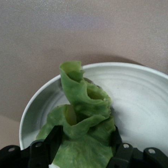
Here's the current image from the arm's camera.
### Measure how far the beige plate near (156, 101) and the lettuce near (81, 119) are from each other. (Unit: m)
0.074

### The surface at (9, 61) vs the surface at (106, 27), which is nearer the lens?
surface at (106, 27)

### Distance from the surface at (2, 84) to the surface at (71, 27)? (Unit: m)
0.105

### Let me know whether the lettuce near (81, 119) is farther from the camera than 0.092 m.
Yes.

